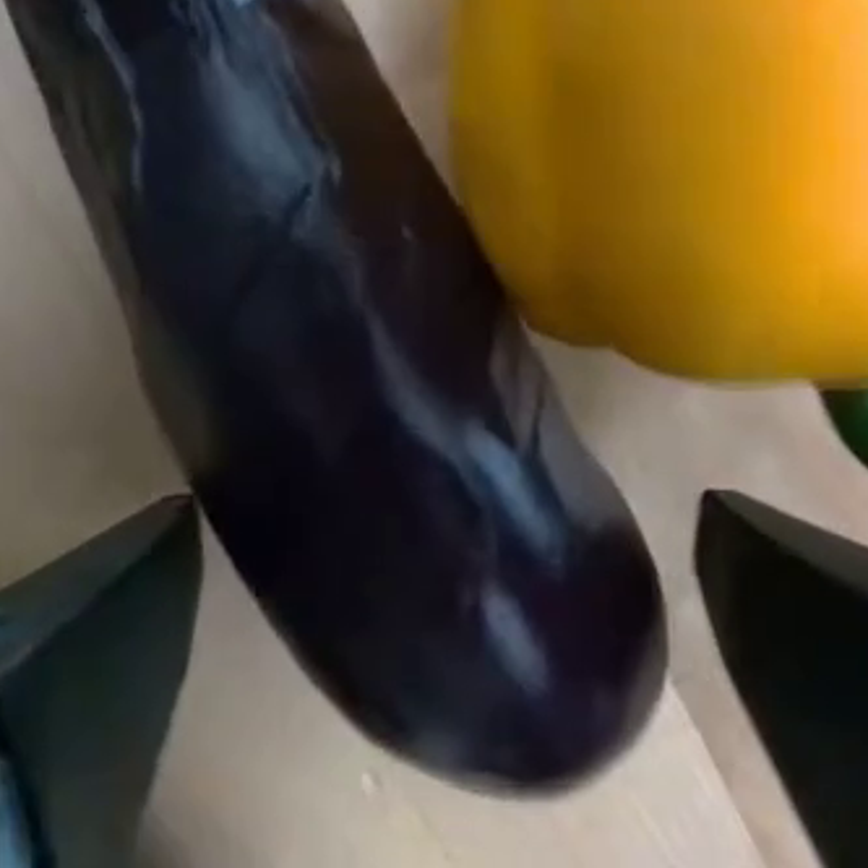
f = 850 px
The move that takes the tool tip to the yellow pepper seen at [804, 139], in its own frame, is 2.2cm right, 5.2cm up and 3.1cm back.
The gap between the jaw tips and the long dark purple eggplant seen at [334, 374] is about 4.2cm.
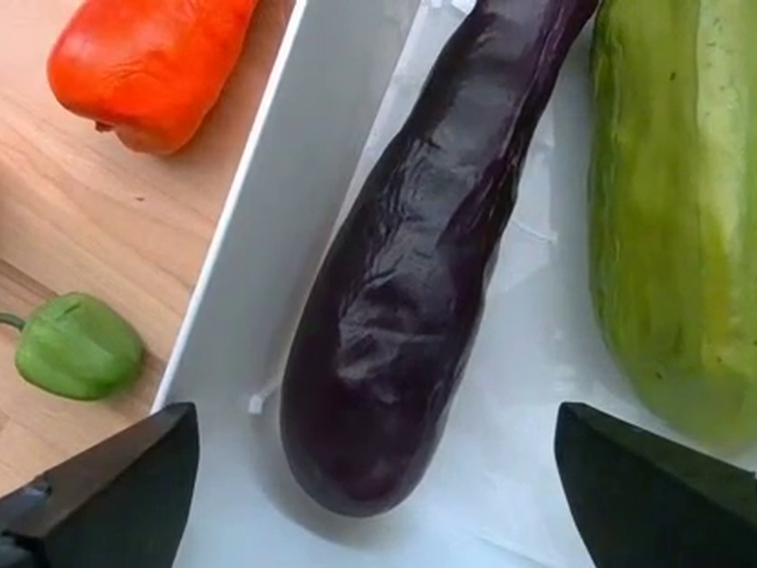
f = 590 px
The move that takes the tool tip to the purple eggplant seen at [424, 273], in its own frame, is 1.0cm right, 2.0cm up and 3.6cm forward.
The gap between the jaw tips and the white tray seen at [295, 182] is about 5.9cm.
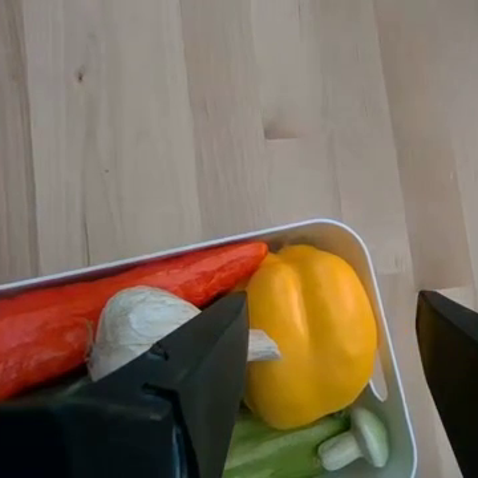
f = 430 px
The move that takes the tool tip to the tray seen at [391, 372], in its own frame, is 3.5cm right, 8.1cm down and 8.1cm forward.
